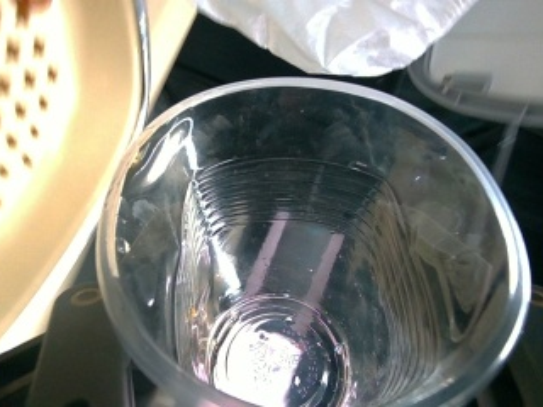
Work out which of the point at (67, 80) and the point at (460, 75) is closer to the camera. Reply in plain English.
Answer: Pretty sure it's the point at (67, 80).
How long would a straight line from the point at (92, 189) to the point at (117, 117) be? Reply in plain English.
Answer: Roughly 31 millimetres in a straight line.
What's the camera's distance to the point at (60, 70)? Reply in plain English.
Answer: The camera is 130 millimetres from the point at (60, 70).
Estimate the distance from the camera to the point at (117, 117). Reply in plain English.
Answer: Depth: 148 millimetres.
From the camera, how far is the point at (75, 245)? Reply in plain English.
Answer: 142 millimetres from the camera.
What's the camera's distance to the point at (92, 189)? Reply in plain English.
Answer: Close to 148 millimetres.
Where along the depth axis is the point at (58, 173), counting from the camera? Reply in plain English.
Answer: Close to 143 millimetres.
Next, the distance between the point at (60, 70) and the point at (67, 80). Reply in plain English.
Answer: Approximately 5 millimetres.
